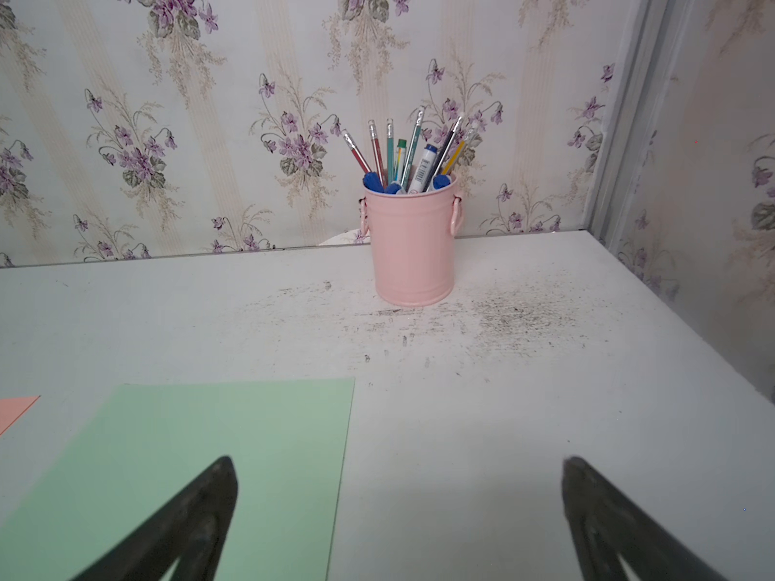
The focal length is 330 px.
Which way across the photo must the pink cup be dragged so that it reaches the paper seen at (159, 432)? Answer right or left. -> left
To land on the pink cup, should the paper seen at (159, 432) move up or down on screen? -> up
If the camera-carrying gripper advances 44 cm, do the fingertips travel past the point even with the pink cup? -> yes
